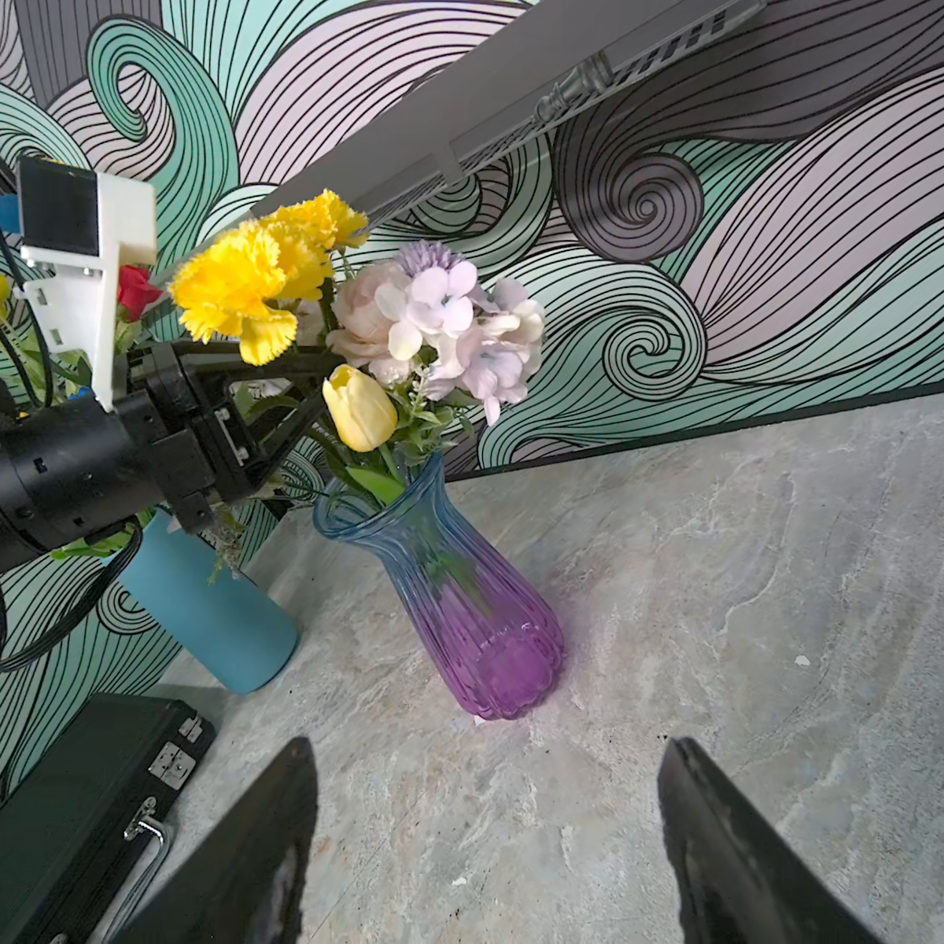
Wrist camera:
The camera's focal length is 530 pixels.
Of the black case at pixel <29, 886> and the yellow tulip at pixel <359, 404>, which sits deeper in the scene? The black case
